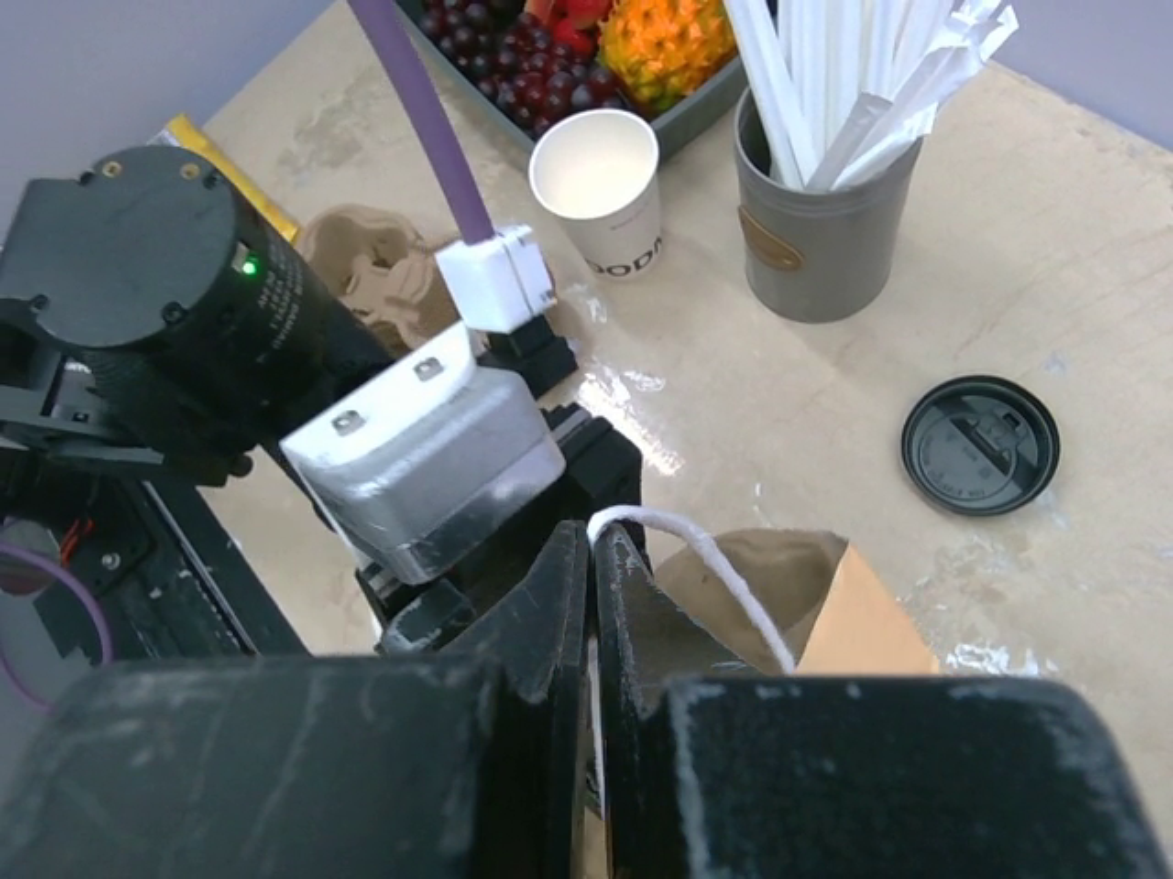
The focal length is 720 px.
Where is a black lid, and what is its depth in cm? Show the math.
Pixel: (979, 444)
Edge pixels: (980, 376), (980, 515)
Size in pixels = 515 - 376 = 139 px
Actual size ≈ 9.1 cm
Distance = focal length · actual size / size in pixels = 720 · 9.1 / 139 = 47.1 cm
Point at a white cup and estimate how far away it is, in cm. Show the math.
Pixel: (592, 165)
Edge pixels: (592, 110), (596, 273)
Size in pixels = √((596 - 592)² + (273 - 110)²) = 163 px
Actual size ≈ 11.6 cm
Distance = focal length · actual size / size in pixels = 720 · 11.6 / 163 = 51.2 cm
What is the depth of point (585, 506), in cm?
20.6
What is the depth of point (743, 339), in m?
0.540
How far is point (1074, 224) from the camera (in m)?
0.506
